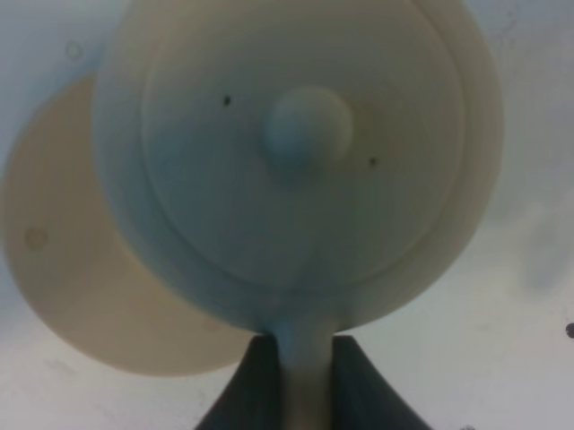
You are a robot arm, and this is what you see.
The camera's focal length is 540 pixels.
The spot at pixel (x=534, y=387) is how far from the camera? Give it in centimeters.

~21.7 cm

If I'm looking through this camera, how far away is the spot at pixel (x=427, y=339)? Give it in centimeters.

~21.1 cm

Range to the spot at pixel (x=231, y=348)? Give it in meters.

~0.206 m

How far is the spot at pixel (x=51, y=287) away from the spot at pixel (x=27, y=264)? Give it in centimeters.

~1.1 cm

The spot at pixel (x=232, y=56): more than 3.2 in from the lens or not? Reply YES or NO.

YES

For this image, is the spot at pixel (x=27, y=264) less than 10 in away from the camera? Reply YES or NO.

YES

